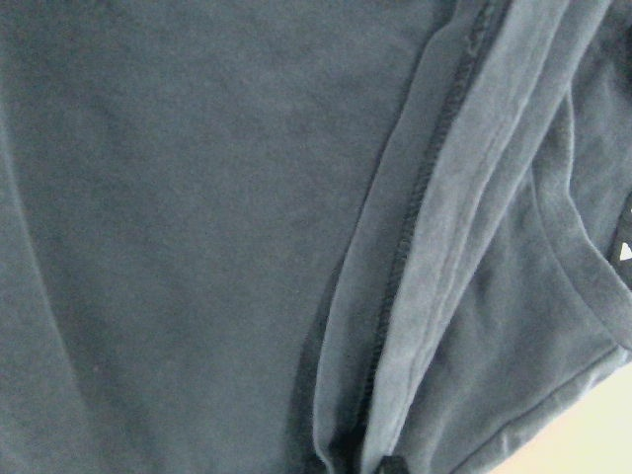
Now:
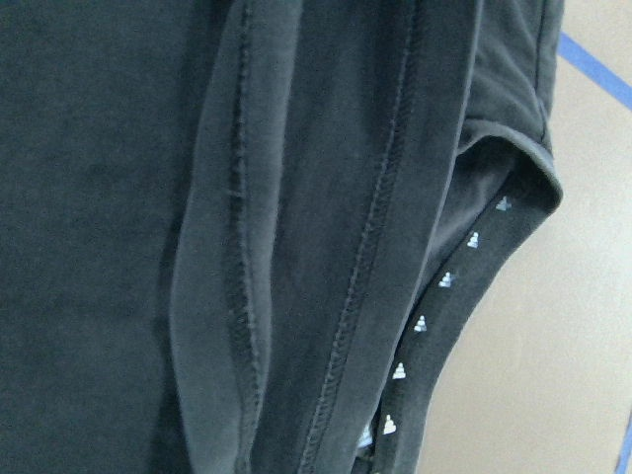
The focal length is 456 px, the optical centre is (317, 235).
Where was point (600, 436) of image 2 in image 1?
out of view
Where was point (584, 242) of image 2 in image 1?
out of view
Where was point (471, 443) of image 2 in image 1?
out of view
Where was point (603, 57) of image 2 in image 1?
out of view
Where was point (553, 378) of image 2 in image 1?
out of view
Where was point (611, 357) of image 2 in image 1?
out of view
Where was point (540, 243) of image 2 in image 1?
out of view
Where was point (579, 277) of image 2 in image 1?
out of view
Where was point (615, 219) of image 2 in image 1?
out of view
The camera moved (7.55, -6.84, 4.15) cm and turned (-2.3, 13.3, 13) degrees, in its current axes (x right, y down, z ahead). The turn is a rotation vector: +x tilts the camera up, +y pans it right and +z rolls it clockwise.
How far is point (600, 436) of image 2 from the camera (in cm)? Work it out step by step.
Match in image 1: out of view, so can't triangulate
Estimated depth ≈ 24.1 cm
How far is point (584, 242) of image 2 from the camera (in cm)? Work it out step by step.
Match in image 1: out of view, so can't triangulate
Estimated depth ≈ 22.1 cm
